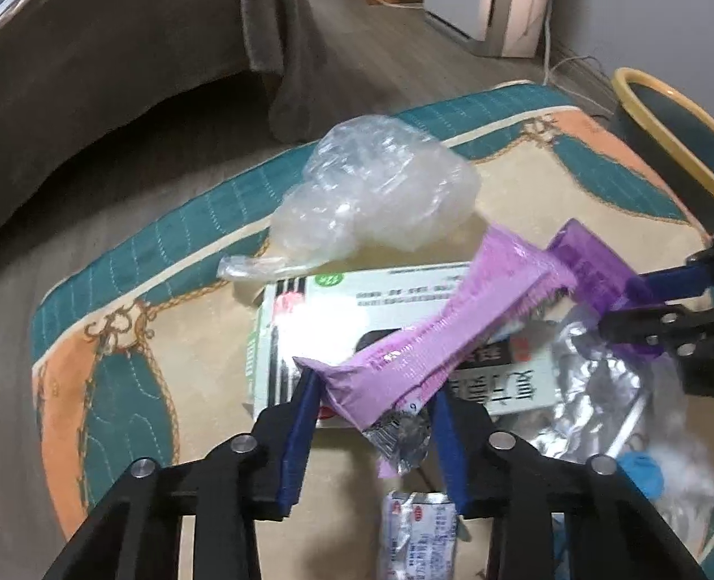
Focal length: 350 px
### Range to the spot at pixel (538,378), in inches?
Close to 4.9 inches.

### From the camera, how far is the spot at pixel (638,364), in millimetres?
About 135 millimetres from the camera.

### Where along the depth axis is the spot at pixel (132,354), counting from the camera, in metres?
Close to 0.162 metres.

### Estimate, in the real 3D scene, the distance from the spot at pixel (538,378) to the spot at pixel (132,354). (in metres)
Approximately 0.201 metres.

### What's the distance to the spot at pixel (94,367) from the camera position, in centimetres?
15.7 centimetres.

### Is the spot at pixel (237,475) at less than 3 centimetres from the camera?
No

